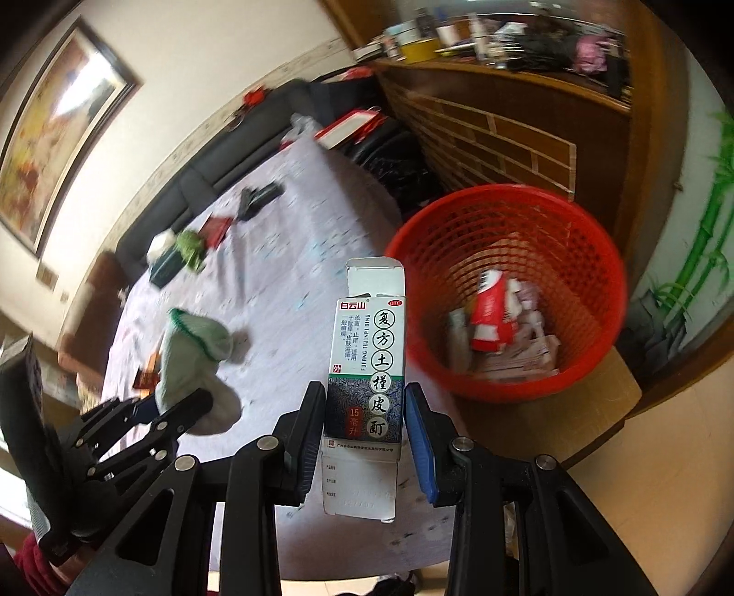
**I'm trying to tell which is farther from the camera, pixel (166,124) or pixel (149,329). Tell me briefly.**
Looks like pixel (166,124).

**I'm trying to tell which is farther from the camera, pixel (603,328) or pixel (455,92). Tell me briefly.**
Looks like pixel (455,92).

**I'm trying to tell which is farther from the camera, pixel (146,214) or pixel (412,281). Tell me briefly.**
Looks like pixel (146,214).

**distance camera pixel (564,161)
In inches, please. Roughly is fine. Answer in a sentence.**
Pixel (564,161) sits about 13 inches away.

**Tell me the distance between pixel (146,214) and pixel (149,329). In inches, please. Roughly is fine. Answer in a sentence.**
I get 56 inches.

